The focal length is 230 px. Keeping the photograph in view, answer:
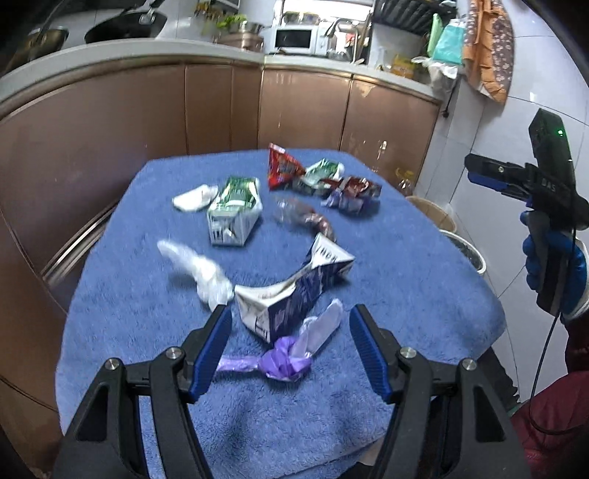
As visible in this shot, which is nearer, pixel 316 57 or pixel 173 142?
pixel 173 142

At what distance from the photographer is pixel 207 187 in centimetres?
37.0

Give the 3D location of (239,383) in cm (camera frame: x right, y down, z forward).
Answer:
(-4.4, 11.3, 16.2)

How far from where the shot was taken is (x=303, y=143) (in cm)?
110.1

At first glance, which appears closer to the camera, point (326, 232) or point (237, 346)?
point (237, 346)

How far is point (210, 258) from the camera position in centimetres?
26.5

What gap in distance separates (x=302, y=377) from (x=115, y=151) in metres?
0.554

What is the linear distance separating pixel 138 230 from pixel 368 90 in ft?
3.537

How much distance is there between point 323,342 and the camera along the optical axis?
0.625 ft

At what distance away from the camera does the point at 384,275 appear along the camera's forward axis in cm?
27.2

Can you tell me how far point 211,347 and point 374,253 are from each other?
26.6cm

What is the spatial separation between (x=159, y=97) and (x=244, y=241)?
19.53 inches

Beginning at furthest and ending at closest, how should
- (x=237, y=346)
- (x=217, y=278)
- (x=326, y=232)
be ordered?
(x=326, y=232) > (x=217, y=278) > (x=237, y=346)

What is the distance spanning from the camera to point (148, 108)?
0.400 m

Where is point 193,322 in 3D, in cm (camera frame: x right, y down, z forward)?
(-9.6, 7.2, 19.9)

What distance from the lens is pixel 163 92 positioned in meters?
0.419

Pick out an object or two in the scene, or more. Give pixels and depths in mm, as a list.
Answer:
- white plastic bag (199, 269): 212 mm
- knotted purple plastic bag (283, 359): 153 mm
- tissue (195, 196): 342 mm
- green-and-white carton (233, 209): 265 mm
- crushed purple-and-white carton (291, 298): 189 mm
- red wrapper (282, 168): 398 mm

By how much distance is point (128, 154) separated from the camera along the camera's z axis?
1.317ft
